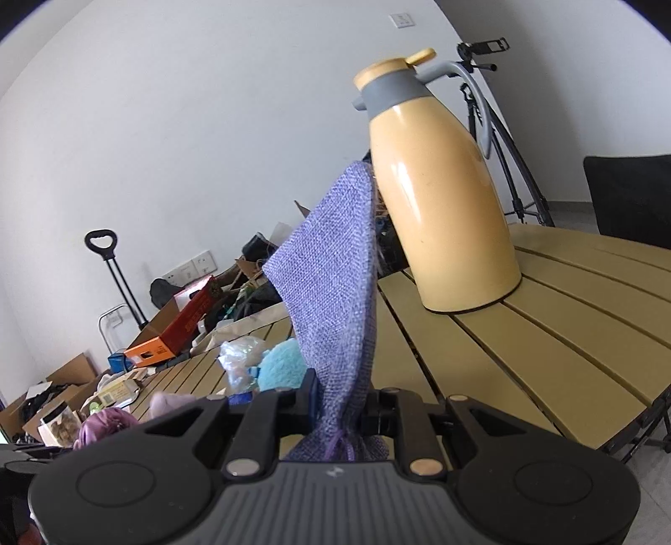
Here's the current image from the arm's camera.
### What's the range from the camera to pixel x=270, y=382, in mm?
274

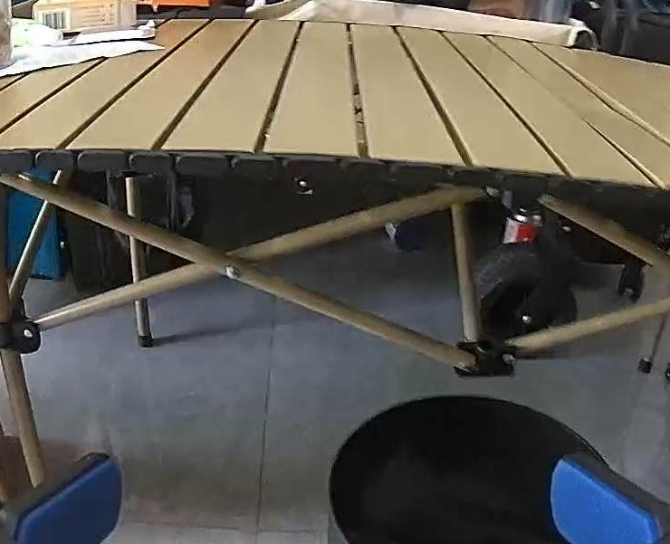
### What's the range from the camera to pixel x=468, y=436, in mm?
553

